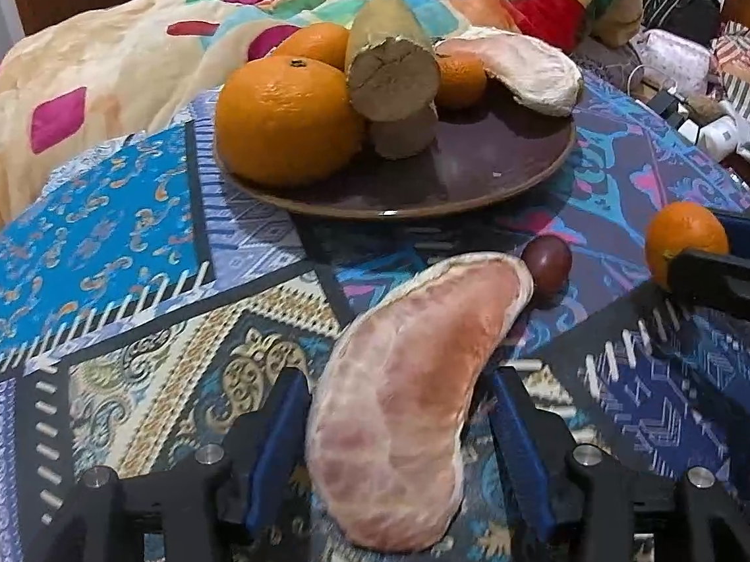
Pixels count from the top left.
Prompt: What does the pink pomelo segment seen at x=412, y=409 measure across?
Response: Around 0.041 meters across.

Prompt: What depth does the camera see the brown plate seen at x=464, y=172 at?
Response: Estimated at 0.184 meters.

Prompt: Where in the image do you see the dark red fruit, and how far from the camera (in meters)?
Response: x=547, y=261, 0.139 meters

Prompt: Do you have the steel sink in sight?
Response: No.

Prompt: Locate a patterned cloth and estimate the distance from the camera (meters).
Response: x=135, y=271, 0.159 meters

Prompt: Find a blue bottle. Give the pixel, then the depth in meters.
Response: I can't spot any blue bottle.

